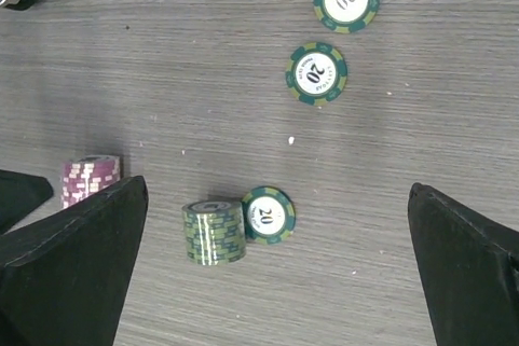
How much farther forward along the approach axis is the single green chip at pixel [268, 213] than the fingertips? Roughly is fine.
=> Approximately 8cm.
